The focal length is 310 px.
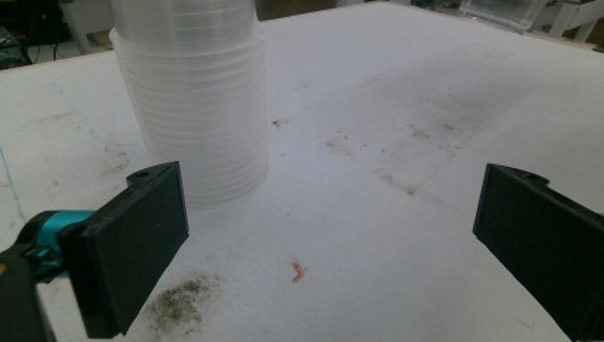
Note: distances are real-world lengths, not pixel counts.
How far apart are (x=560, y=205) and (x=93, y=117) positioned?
0.965 ft

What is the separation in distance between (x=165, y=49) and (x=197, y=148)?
4.9 cm

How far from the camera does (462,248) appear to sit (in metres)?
0.165

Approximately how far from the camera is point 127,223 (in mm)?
67

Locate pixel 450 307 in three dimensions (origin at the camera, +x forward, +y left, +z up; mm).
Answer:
(139, -67, -62)

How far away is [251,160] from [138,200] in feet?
0.360

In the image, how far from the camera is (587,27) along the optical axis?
6.756 feet

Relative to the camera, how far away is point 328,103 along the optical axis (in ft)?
0.939

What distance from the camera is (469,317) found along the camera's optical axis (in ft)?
0.446

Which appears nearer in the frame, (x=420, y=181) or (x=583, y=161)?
(x=420, y=181)

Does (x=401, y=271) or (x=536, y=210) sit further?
(x=401, y=271)

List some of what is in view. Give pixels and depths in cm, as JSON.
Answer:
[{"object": "small pink scrap", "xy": [298, 271], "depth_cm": 15.0}]

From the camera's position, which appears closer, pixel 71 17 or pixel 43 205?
pixel 43 205

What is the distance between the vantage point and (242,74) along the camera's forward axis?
0.145 metres

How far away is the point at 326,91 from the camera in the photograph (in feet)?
1.002

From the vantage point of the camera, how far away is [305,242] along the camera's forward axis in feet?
0.534

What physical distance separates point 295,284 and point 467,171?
0.149 m

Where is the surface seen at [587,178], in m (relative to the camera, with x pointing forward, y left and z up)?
(0.217, -0.202, -0.005)
